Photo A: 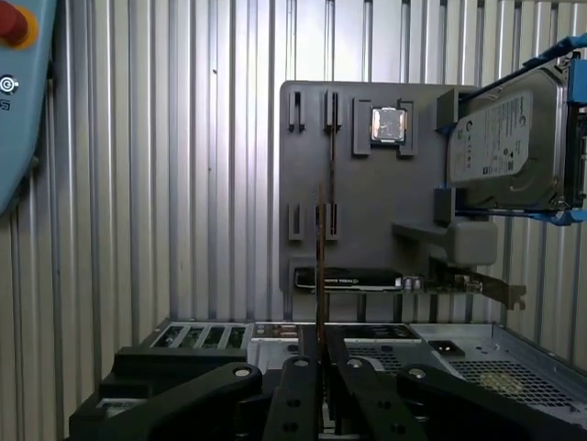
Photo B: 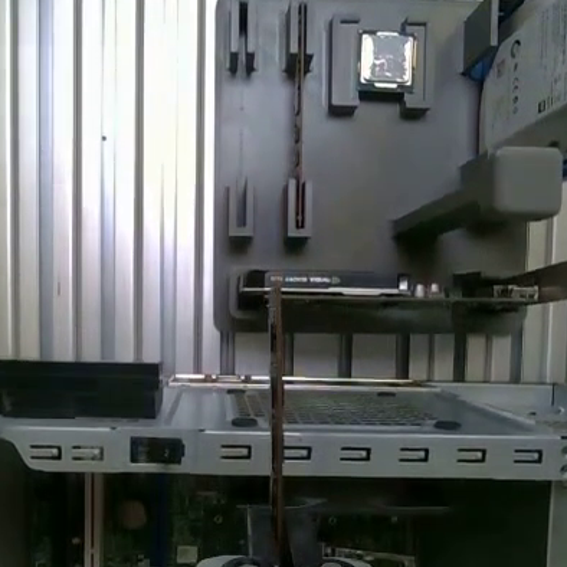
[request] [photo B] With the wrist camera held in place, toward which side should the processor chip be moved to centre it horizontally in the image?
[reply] left
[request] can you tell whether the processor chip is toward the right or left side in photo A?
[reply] right
